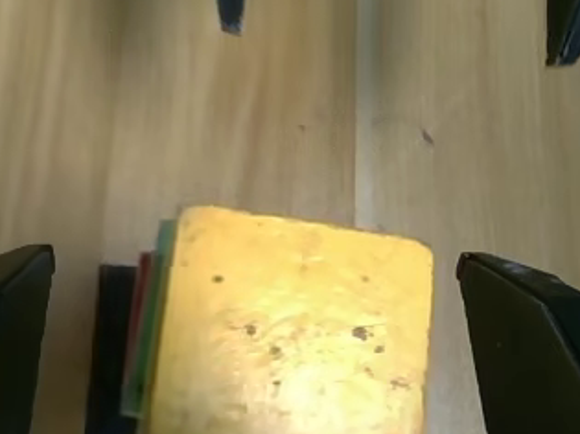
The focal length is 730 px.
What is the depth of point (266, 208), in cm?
23.9
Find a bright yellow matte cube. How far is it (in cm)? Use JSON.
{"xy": [290, 366], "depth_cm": 10.5}
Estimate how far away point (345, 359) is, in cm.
10.5
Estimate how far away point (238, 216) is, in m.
0.109
